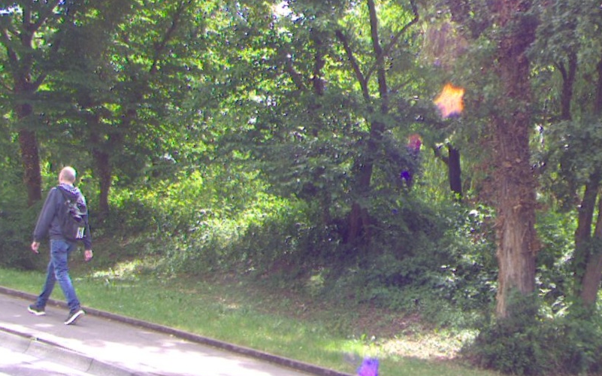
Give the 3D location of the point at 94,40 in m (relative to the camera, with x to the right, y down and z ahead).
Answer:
(-4.82, -3.30, 18.58)

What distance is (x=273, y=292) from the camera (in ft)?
48.4

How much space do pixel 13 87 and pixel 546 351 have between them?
18.1 metres

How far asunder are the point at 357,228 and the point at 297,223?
1706 millimetres

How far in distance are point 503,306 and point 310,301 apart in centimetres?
475

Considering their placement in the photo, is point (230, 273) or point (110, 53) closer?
point (230, 273)

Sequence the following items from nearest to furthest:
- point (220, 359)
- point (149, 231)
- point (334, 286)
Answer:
point (220, 359) < point (334, 286) < point (149, 231)

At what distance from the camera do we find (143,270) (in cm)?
1723

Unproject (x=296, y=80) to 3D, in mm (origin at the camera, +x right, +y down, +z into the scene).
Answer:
(-59, -2202, 16225)

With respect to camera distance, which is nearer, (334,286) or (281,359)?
(281,359)

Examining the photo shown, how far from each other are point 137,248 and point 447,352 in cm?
1008

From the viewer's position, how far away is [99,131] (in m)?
18.6

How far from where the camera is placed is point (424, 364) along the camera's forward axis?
29.7 feet

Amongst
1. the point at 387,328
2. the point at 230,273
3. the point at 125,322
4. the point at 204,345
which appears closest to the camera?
the point at 204,345

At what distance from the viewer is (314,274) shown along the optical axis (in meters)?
15.8

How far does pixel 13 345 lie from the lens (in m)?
8.19

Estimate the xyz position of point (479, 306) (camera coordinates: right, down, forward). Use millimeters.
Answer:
(3115, 1986, 12619)

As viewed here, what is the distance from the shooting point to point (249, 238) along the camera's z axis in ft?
59.3

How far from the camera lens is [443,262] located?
14.3 m

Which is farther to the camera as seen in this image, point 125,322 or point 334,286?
point 334,286

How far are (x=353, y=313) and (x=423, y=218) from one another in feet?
14.6

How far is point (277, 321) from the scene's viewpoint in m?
12.4

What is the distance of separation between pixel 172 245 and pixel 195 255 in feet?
3.70
